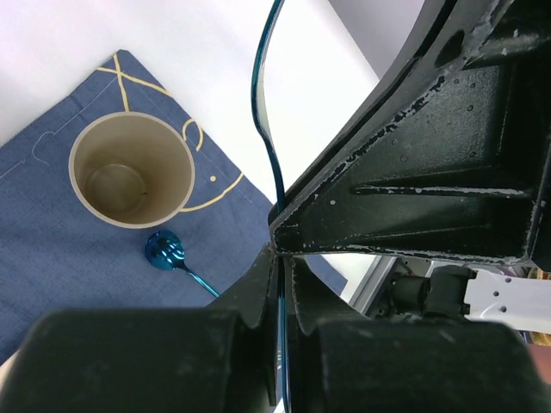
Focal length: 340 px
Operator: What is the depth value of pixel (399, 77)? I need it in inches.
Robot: Looks like 3.9 in.
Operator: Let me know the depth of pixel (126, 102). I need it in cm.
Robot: About 36.1 cm.
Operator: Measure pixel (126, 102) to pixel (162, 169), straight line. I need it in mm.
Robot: Close to 102 mm.
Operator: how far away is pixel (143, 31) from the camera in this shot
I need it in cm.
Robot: About 38.3 cm.
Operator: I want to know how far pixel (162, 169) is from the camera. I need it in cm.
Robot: Roughly 31.9 cm from the viewpoint.
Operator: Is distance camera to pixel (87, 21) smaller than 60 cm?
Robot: yes
